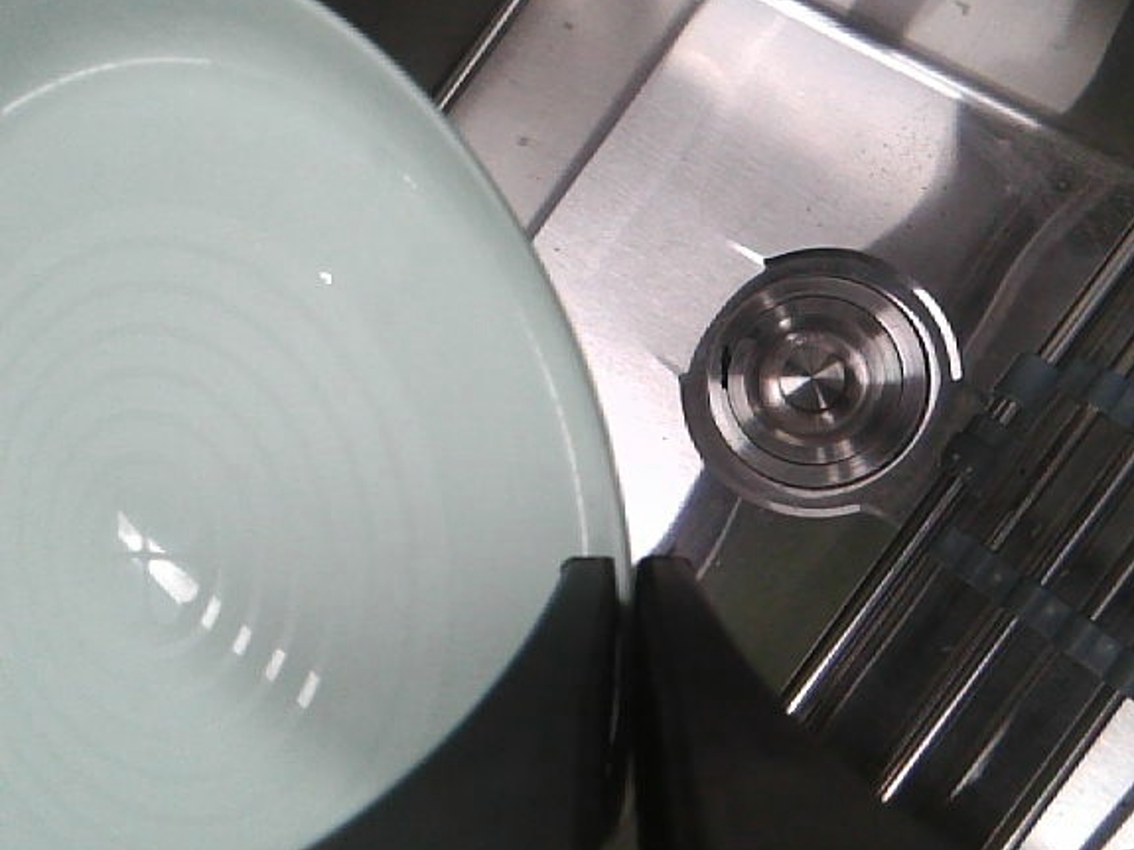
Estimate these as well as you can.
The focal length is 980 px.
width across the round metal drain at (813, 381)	11.7 cm
